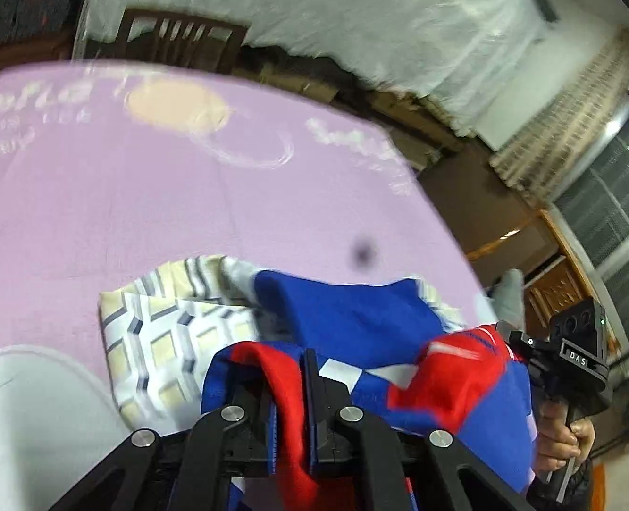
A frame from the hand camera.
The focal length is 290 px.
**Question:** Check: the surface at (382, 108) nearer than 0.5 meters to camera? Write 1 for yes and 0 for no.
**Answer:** 0

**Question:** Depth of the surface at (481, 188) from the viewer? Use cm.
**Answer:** Roughly 142.0 centimeters from the viewpoint.

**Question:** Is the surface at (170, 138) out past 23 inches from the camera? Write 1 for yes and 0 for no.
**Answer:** 0

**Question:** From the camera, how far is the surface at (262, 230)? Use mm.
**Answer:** Somewhere near 274 millimeters.

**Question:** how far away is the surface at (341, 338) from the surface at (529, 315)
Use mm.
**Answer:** approx 899 millimeters

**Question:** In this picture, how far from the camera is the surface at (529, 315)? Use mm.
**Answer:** 747 millimeters, roughly.

